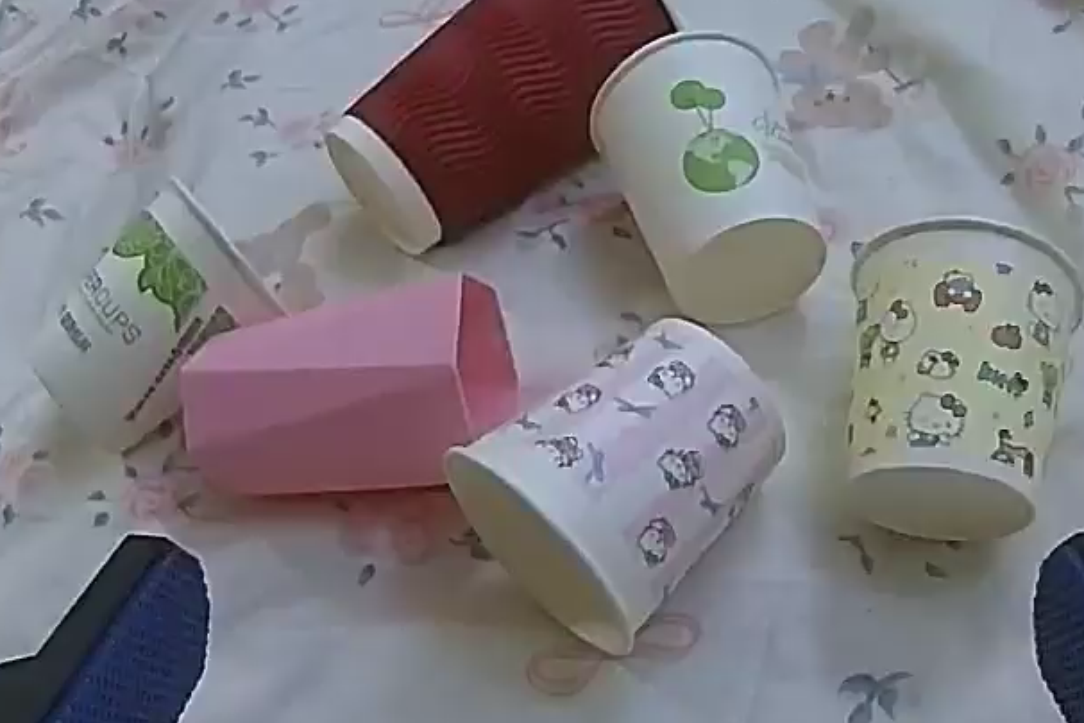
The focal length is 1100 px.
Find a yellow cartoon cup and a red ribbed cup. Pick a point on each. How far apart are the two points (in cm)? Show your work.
Yellow cartoon cup: pixel (966, 315), depth ≈ 27.7 cm
Red ribbed cup: pixel (480, 113), depth ≈ 39.9 cm
Offset in the image plane ≈ 15.6 cm
Depth offset = 39.9 - 27.7 = 12.2 cm
Distance = √(offset in the image plane² + depth offset²) = √(15.6² + 12.2²) = 19.8 cm
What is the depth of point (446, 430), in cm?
30.8
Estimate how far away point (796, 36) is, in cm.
47.6
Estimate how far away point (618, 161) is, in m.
0.380
